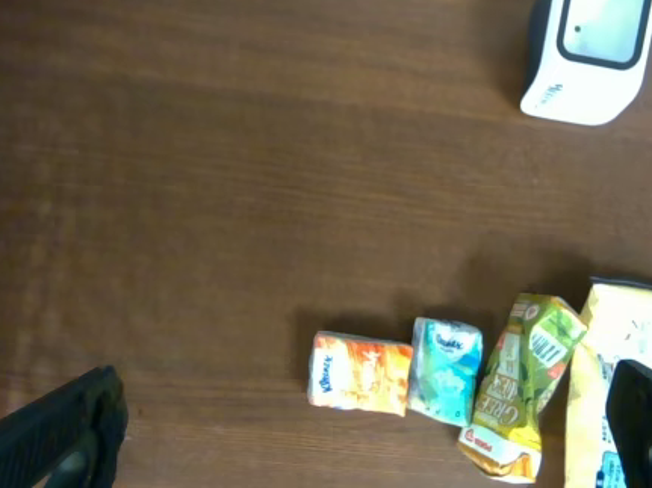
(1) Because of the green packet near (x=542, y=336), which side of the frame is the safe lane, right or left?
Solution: left
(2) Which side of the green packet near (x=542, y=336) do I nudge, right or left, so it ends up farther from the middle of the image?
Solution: left
